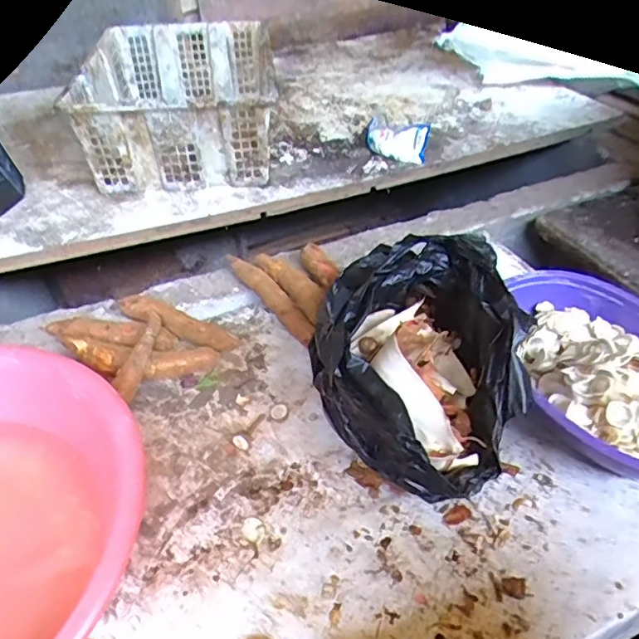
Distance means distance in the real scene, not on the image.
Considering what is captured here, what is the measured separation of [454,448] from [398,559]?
0.390ft

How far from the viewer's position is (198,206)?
943 mm

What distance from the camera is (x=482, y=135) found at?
1096 millimetres

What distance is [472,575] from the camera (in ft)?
1.64

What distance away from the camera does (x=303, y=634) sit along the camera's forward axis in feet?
1.53

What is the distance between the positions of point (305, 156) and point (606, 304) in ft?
2.01

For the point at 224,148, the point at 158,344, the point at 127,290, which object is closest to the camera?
the point at 158,344

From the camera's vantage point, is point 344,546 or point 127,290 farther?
point 127,290

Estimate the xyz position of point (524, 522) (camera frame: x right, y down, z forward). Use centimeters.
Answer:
(19.8, 19.6, 53.5)

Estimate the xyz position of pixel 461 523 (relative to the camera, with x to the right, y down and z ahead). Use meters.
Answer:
(0.138, 0.197, 0.535)

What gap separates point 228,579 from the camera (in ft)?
1.65

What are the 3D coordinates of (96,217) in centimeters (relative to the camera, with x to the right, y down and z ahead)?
(-36.6, -16.7, 90.9)

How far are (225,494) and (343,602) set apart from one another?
16.4 centimetres

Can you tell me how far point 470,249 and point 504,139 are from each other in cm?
55.6

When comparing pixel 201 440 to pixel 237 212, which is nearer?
pixel 201 440

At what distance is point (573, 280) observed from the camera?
70.0 cm

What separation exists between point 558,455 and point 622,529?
0.295 ft

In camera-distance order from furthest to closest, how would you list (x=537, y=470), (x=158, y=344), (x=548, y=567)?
(x=158, y=344) > (x=537, y=470) > (x=548, y=567)

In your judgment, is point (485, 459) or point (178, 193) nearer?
point (485, 459)

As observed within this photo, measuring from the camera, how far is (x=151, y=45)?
121.2 centimetres

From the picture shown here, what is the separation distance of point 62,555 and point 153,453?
0.439 feet

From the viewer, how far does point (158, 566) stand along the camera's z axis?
52.1cm

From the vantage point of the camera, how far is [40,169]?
3.395 feet
